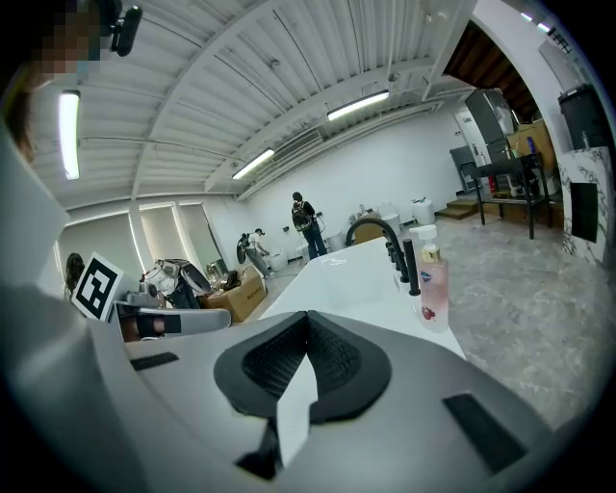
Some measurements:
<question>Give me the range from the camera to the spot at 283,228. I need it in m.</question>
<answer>4.1</answer>
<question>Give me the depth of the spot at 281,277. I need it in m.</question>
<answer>3.2</answer>
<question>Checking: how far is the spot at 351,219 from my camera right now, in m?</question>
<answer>3.1</answer>
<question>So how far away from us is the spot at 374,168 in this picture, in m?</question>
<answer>3.0</answer>
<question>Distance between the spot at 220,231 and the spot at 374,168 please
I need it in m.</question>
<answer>4.1</answer>
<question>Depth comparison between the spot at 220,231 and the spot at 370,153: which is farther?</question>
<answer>spot at 220,231</answer>
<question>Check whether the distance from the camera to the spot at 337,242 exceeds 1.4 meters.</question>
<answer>yes</answer>
